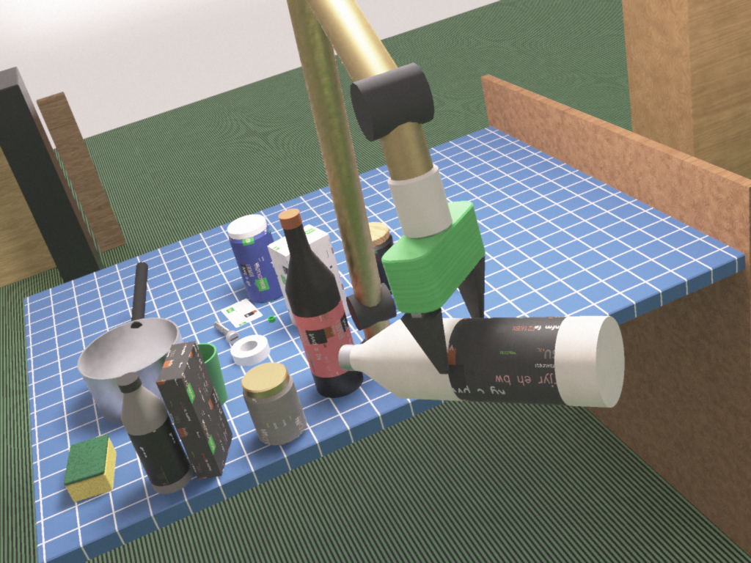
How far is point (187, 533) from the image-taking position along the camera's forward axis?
219.3 centimetres

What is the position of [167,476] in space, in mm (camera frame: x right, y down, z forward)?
(-291, 272, 1212)

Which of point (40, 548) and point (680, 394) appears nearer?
point (40, 548)

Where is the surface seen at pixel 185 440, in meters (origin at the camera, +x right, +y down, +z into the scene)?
(-0.263, 0.221, 1.202)

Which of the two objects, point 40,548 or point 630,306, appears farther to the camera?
point 630,306

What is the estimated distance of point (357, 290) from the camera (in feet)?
4.250

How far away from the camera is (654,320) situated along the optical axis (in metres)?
1.771

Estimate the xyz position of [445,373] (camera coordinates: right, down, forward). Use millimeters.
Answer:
(71, 93, 874)

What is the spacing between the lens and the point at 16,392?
9.763ft

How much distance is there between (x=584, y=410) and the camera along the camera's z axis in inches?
88.81

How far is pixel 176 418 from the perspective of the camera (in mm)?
1182

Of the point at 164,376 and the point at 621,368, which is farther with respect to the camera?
the point at 164,376

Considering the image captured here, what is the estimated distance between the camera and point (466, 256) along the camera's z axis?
2.859 ft

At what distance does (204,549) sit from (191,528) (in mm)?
95

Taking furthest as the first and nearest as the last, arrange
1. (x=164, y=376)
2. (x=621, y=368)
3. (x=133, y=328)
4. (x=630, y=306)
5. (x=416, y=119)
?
(x=133, y=328) > (x=630, y=306) > (x=164, y=376) > (x=621, y=368) > (x=416, y=119)

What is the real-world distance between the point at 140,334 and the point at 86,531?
1.302 ft

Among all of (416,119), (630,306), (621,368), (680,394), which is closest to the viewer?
(416,119)

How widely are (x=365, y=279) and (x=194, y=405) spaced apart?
0.304 meters

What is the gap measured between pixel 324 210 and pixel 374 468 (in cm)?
72.0

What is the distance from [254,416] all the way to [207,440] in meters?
0.077

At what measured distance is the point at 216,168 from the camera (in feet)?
14.608

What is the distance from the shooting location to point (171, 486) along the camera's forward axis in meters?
1.221

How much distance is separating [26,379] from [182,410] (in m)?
2.105
